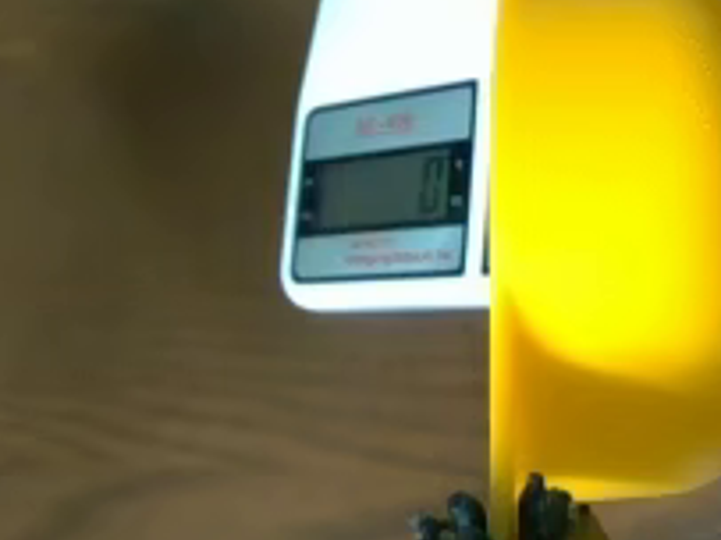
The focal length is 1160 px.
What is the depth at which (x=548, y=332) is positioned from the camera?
0.105m

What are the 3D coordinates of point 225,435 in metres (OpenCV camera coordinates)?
(-0.042, 0.052, 0.378)

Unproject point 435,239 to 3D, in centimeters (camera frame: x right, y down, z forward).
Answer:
(2.1, -0.9, 31.9)

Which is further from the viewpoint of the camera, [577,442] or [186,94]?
[186,94]

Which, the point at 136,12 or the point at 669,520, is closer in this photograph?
the point at 669,520

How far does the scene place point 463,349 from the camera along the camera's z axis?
0.322 m

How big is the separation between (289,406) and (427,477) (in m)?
0.061

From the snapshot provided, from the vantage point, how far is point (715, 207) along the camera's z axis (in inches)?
4.18

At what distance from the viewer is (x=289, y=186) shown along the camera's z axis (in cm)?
36.4

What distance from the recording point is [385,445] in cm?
33.1

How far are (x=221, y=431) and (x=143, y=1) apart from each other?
8.24 inches

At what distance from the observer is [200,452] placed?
383 mm

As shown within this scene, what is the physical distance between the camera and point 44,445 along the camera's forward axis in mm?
443

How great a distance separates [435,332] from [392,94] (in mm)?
71

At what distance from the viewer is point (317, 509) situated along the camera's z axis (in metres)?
0.342

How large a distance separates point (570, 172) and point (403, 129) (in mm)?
232

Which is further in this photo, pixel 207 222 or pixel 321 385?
pixel 207 222

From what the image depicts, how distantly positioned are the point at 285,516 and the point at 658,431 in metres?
0.253

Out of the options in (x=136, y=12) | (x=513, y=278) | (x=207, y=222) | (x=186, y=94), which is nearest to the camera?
(x=513, y=278)

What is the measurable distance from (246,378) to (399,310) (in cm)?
6.4

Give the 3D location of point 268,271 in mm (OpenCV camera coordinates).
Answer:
(-29, 0, 389)

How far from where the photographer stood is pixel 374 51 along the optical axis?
35.0 cm

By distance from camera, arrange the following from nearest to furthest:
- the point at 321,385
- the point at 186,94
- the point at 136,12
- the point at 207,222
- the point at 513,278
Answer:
the point at 513,278 < the point at 321,385 < the point at 207,222 < the point at 186,94 < the point at 136,12
